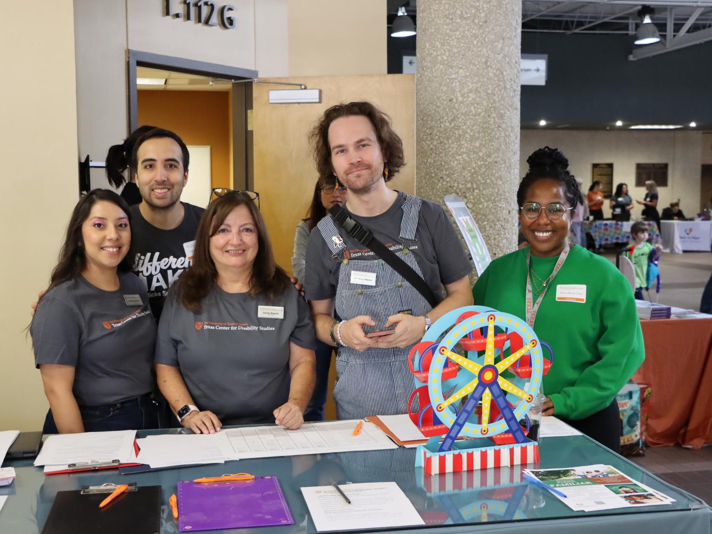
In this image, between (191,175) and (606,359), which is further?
(191,175)

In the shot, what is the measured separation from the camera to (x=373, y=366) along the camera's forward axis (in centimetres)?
227

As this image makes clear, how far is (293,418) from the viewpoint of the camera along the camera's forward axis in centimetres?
207

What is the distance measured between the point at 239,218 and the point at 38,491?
3.37 ft

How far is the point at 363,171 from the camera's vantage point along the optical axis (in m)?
2.26

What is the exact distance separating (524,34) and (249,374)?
1586 centimetres

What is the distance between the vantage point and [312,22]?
5.49 metres

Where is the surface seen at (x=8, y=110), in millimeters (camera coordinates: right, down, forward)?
(-1594, -716, 3198)

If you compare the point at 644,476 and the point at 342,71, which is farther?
the point at 342,71

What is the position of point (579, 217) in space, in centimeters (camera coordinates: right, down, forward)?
(318, -70, 1008)

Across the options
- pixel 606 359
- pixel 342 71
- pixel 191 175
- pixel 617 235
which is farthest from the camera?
pixel 617 235

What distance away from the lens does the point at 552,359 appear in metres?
1.98

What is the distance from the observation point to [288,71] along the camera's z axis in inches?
217

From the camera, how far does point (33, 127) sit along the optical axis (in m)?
3.24

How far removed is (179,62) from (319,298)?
3.05 m

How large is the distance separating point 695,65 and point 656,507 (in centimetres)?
1839

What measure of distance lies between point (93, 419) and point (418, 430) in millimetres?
1044

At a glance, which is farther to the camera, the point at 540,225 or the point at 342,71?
the point at 342,71

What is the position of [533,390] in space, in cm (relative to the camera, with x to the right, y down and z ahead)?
(46, 32, 182)

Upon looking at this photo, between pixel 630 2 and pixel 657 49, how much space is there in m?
3.20

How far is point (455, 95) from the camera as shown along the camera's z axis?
3806mm

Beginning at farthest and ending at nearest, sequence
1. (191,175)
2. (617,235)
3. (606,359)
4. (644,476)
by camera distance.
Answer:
(617,235) → (191,175) → (606,359) → (644,476)

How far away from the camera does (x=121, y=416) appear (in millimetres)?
2282
